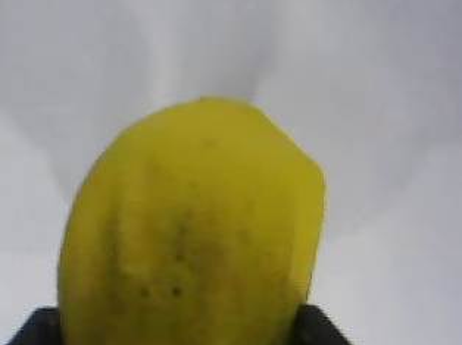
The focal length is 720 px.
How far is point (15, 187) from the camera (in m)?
0.175
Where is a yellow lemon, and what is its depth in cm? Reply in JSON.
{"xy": [192, 240], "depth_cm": 10.1}
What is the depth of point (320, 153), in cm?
16.7
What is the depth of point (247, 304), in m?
0.103
